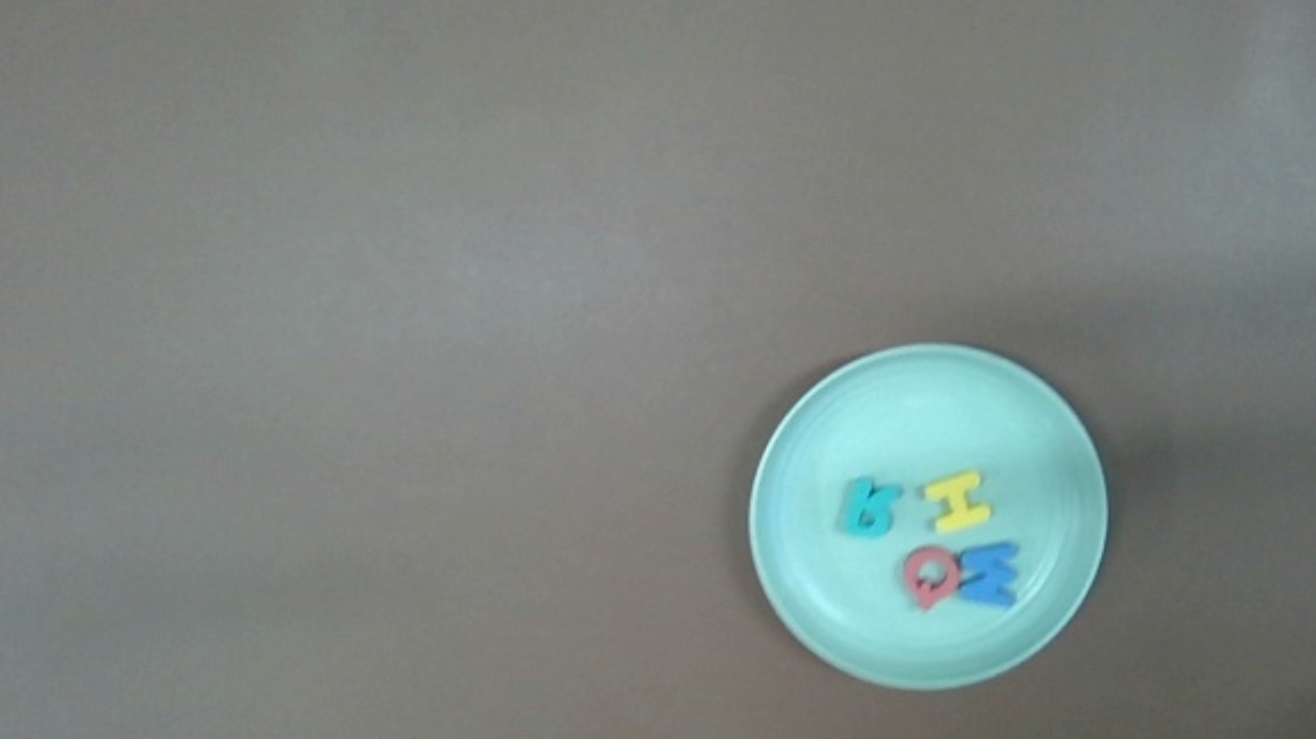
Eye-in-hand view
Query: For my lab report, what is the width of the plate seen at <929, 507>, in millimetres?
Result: about 200 millimeters
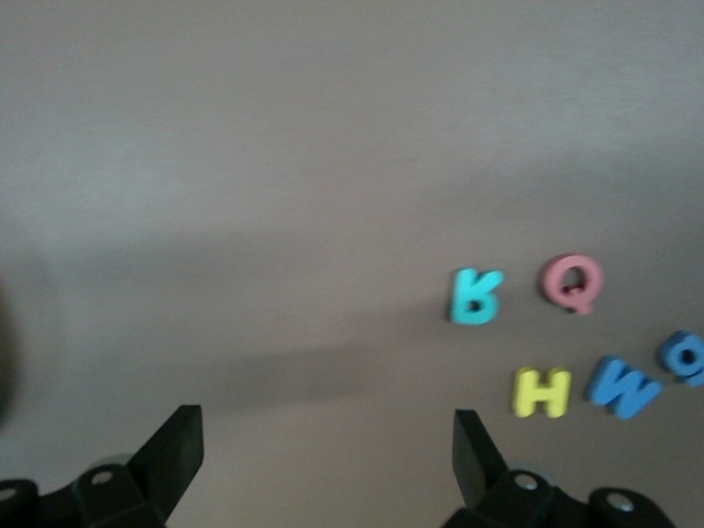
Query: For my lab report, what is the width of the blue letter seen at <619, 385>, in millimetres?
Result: about 37 millimeters
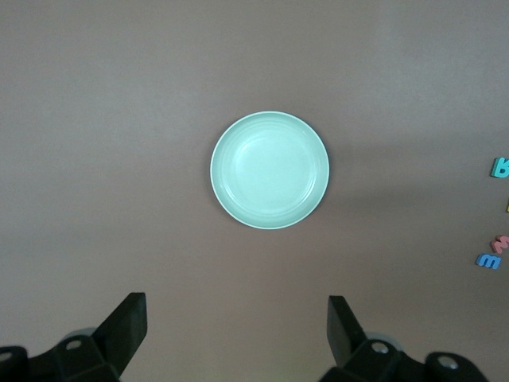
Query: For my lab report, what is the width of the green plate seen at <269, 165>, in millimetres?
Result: about 199 millimeters
